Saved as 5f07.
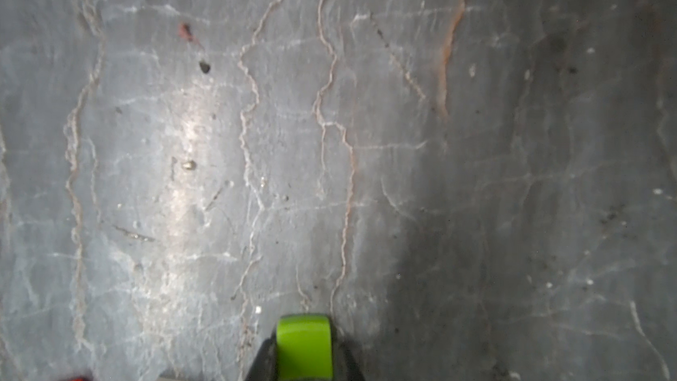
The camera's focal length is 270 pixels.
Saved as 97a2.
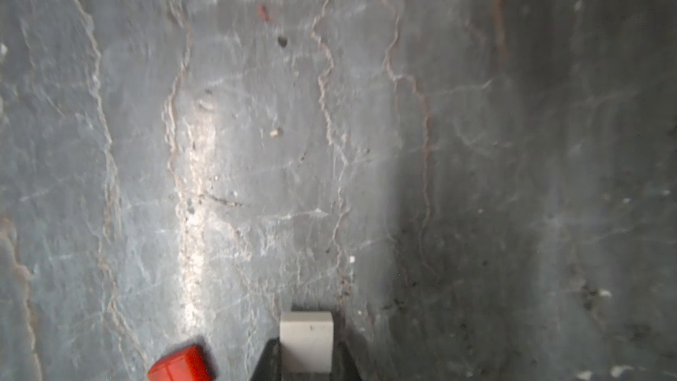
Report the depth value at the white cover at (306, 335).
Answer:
0.091m
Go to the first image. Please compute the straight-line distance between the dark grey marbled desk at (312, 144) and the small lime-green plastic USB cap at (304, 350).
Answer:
0.063m
